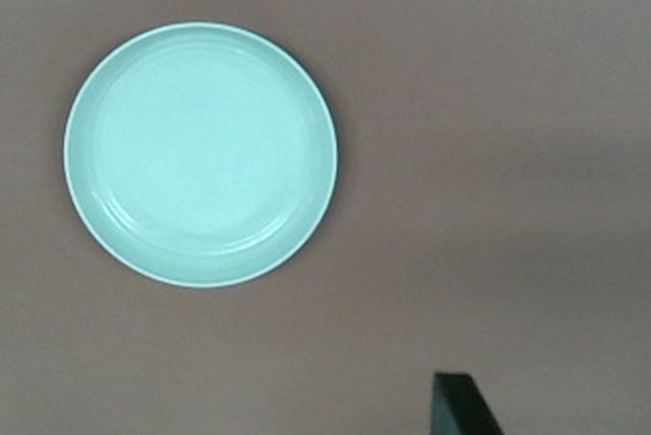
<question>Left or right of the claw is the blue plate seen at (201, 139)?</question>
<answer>Left</answer>
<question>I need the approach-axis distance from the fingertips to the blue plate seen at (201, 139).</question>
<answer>41.9 centimeters</answer>
